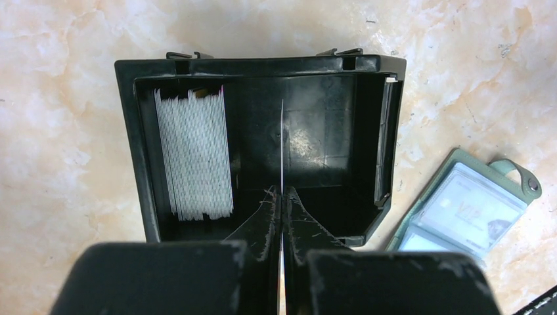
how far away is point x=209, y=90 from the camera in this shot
6.9 in

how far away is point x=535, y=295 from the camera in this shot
12.6 in

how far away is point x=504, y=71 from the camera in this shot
9.4 in

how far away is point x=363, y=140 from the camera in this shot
8.9 in

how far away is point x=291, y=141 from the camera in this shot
9.5 in

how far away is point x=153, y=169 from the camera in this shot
6.9 in

